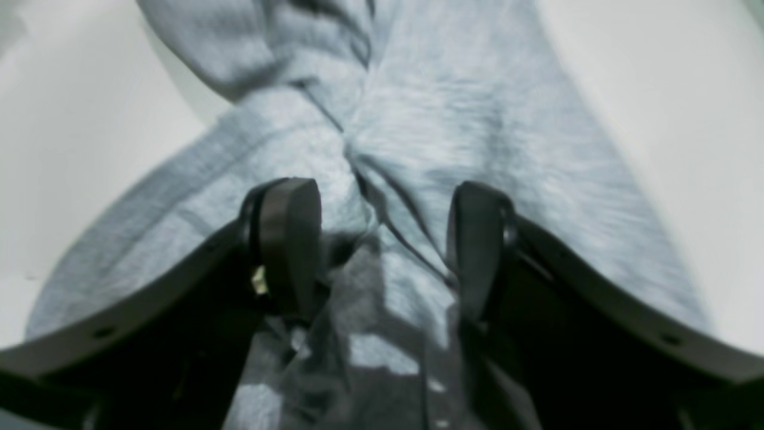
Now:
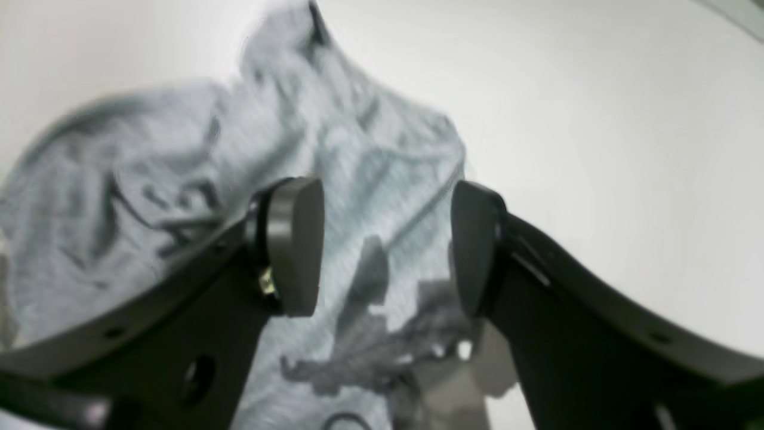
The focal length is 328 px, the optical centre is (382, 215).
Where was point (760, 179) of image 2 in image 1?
out of view
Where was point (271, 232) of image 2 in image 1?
moved
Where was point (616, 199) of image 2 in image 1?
[705, 185]
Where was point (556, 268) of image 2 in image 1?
on the gripper
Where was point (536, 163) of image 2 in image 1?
[643, 120]
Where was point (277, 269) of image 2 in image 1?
on the gripper
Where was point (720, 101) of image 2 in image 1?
out of view
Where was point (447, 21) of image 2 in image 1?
out of view
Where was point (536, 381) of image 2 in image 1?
on the gripper
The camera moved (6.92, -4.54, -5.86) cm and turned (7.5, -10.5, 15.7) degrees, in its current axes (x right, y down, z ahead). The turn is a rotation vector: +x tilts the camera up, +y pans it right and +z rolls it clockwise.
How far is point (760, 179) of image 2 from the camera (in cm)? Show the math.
Match in image 1: out of view, so can't triangulate
Depth by eye ≈ 23.4 cm
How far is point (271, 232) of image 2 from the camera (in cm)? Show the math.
Match in image 1: it moved, so can't triangulate
Depth by eye ≈ 8.3 cm
